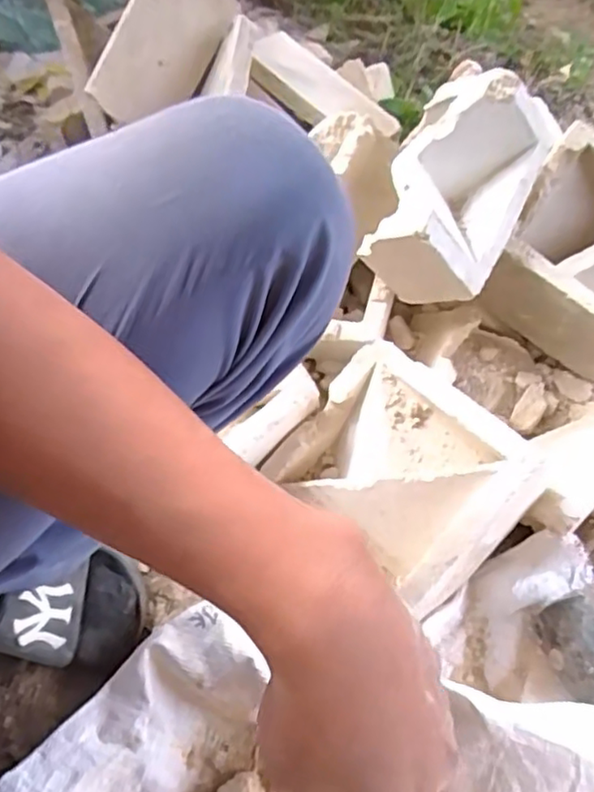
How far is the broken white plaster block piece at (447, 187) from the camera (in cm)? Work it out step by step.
Edges: (512, 73), (399, 301)
Actual span ≈ 25.0 cm
Span in the image = √((512 − 399)² + (301 − 73)²) = 254 px
Focal length ≈ 650 px
Depth = focal length × actual span / span in the image = 650 × 25.0 / 254 = 64.0 cm
